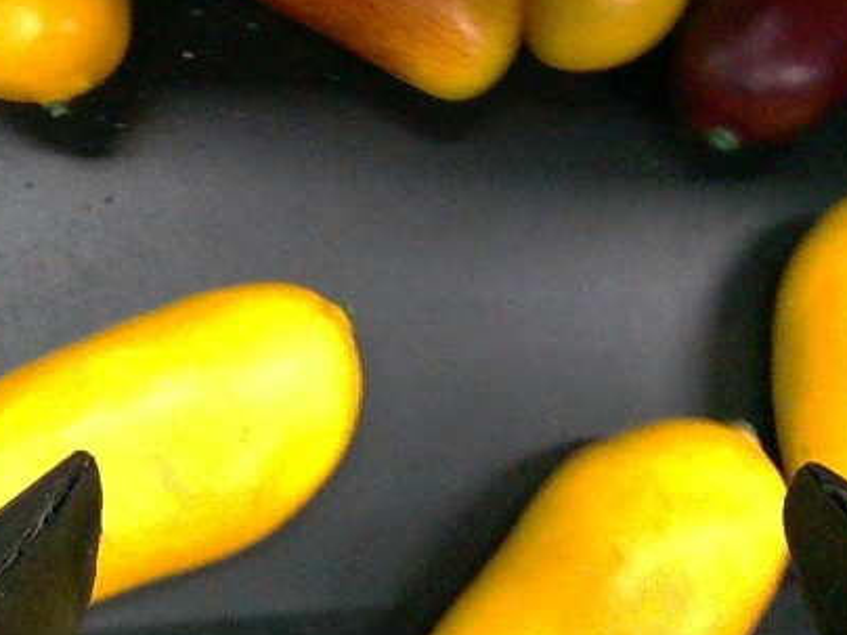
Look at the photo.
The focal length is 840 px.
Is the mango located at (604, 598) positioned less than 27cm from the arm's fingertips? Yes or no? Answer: yes
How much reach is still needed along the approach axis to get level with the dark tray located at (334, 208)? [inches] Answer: Close to 6.3in.
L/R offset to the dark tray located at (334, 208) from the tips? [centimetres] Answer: Roughly 2.0cm to the left.
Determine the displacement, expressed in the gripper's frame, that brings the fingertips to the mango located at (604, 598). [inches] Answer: It's 1.9in to the right, 3.7in down and 2.5in forward in the gripper's frame.
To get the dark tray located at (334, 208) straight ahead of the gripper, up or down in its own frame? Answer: It's down in the gripper's frame.
